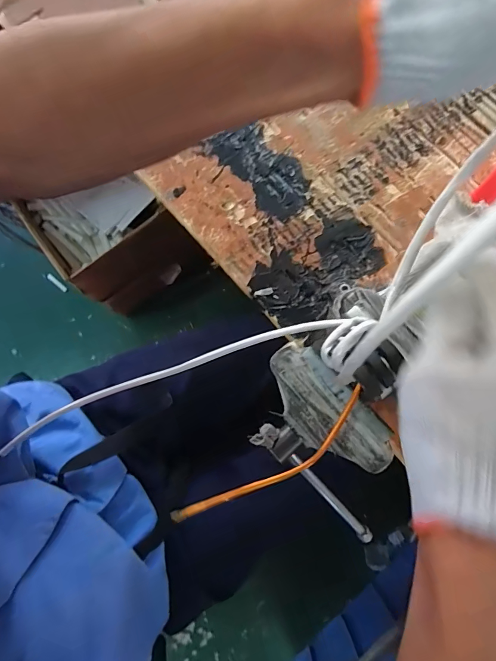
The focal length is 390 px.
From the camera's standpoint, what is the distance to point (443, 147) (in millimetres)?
459

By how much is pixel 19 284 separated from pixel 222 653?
3.950ft

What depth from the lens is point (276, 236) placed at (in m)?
0.43

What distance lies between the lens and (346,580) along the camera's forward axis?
3.563ft

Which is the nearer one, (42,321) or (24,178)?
(24,178)

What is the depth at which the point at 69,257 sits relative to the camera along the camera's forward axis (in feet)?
3.29

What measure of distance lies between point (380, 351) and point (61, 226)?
3.137 feet

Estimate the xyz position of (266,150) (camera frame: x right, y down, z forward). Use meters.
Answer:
(0.021, -0.210, 0.455)

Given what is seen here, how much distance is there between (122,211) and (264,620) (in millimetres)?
1167

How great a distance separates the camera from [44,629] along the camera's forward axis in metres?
0.29

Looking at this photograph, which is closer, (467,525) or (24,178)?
(467,525)

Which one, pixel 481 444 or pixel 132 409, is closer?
pixel 481 444

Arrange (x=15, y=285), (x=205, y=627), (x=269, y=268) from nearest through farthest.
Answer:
(x=269, y=268) < (x=205, y=627) < (x=15, y=285)

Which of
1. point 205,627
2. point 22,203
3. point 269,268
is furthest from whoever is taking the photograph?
point 205,627

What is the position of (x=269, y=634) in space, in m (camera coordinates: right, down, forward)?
(0.058, 0.837, 1.073)

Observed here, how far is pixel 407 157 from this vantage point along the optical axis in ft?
1.50

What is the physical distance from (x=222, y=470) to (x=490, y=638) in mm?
378

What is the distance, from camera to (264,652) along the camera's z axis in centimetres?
105.8

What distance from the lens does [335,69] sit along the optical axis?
153mm

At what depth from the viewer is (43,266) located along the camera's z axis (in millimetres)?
1206

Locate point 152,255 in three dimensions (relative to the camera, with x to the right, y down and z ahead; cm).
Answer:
(-24.5, -19.5, 100.7)

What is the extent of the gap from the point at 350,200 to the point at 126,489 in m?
0.43

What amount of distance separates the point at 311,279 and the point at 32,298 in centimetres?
108.9
